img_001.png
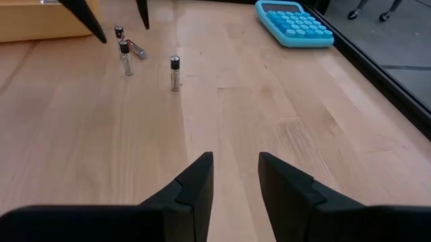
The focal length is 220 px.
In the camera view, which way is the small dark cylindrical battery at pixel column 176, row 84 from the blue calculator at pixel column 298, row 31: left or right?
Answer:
left
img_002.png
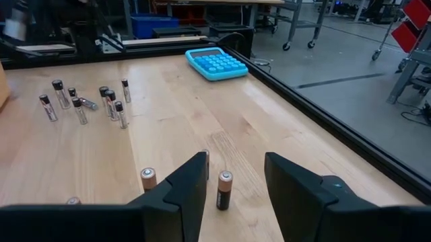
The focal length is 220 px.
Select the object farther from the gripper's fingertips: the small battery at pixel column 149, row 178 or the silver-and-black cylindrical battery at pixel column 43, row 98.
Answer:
the silver-and-black cylindrical battery
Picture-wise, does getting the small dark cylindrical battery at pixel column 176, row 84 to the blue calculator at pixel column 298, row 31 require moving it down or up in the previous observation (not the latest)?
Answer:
up
